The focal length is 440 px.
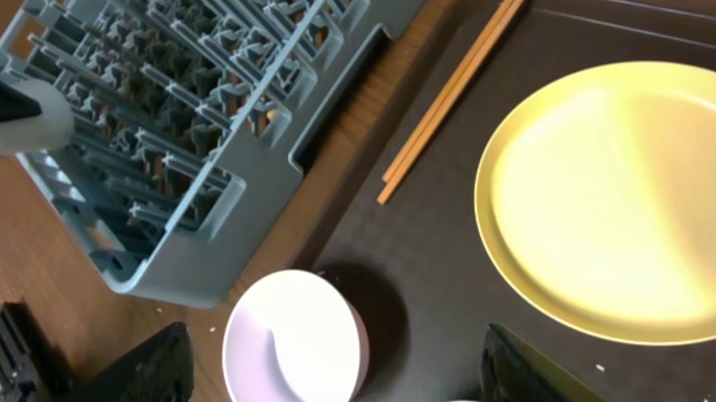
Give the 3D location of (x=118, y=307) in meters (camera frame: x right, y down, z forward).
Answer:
(-0.269, 0.120, 0.470)

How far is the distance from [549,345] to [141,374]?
0.286 metres

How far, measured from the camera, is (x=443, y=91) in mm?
364

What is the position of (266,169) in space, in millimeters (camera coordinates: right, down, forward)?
(-81, -27, 377)

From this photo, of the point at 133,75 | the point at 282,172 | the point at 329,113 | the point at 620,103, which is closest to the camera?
the point at 620,103

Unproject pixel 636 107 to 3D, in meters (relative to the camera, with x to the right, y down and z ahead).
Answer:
(0.192, -0.064, 0.311)

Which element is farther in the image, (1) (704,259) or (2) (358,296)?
(2) (358,296)

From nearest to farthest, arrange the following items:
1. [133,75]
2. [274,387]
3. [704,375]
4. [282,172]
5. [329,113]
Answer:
[704,375] < [274,387] < [282,172] < [329,113] < [133,75]

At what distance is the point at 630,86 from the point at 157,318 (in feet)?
1.527

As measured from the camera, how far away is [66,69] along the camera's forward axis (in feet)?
1.964

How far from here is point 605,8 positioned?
0.344m

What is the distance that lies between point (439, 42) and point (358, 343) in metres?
0.267

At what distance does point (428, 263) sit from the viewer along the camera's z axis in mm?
343

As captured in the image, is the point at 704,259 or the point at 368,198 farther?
the point at 368,198

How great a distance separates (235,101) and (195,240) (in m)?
0.189

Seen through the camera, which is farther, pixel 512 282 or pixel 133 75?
pixel 133 75

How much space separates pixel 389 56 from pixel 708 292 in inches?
11.74

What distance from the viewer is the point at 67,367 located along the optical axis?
0.478 meters

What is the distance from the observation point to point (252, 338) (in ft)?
1.182

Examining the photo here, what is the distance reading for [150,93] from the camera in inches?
20.67

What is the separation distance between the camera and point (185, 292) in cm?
37.6

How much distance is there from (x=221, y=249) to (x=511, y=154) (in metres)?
0.254

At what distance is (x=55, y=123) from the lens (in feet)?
1.324
